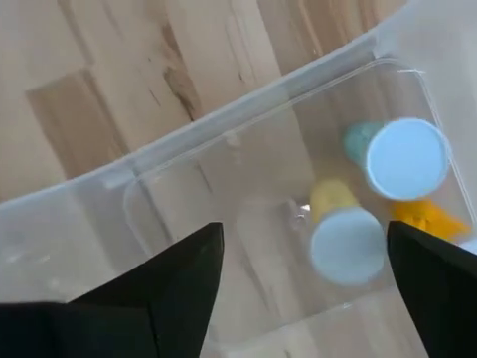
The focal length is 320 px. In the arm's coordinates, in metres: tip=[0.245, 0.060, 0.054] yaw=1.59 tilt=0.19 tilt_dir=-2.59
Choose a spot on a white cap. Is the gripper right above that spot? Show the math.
White cap: at (348, 235)
Where the gripper would land: (310, 233)
Gap right in the picture ≈ 0.013 m
Gap up in the picture ≈ 0.000 m
Picture right, in the arm's axes = (cos(yaw), sin(yaw)) = (cos(1.59), sin(1.59)) = (-0.019, 1.000)
Picture up, in the arm's axes = (-sin(yaw), cos(yaw)) = (-1.000, -0.019)
Move = gap right × picture right + gap up × picture up = 0.013 × (-0.019, 1.000) + 0.000 × (-1.000, -0.019) = (0.000, 0.013) m
Target = tip + move = (0.245, 0.060) + (0.000, 0.013) = (0.245, 0.073) m
Length of the move = √(0.000² + 0.013²) = 0.013 m
Lined up (within 0.02 m)? 0.013 < 0.02, so yes
